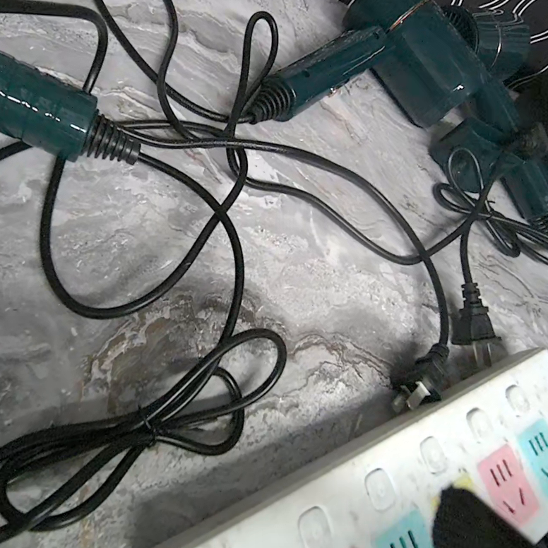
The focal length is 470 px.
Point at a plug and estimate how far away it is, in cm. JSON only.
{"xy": [420, 387], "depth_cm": 26.9}
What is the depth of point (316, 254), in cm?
30.8
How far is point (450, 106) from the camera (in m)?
0.383
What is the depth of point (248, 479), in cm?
22.8
